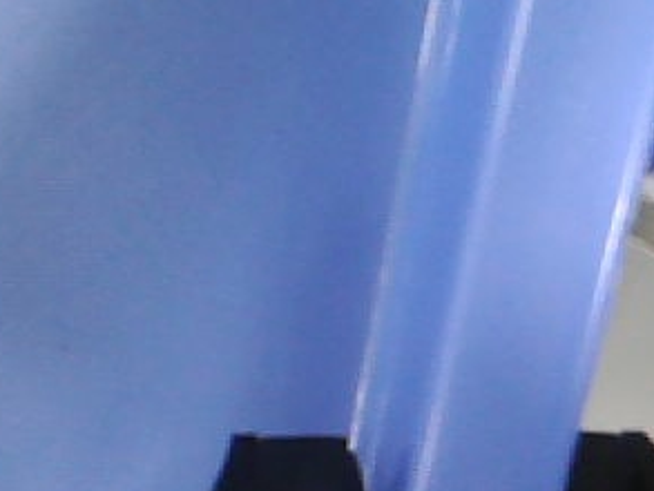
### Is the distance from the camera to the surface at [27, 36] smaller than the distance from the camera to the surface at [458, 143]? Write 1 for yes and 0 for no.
0

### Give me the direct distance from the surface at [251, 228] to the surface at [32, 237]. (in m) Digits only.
0.033

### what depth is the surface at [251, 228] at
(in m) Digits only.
0.168

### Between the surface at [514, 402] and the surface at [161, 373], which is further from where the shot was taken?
surface at [161, 373]

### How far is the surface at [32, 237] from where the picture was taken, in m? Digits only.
0.172

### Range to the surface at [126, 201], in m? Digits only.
0.170

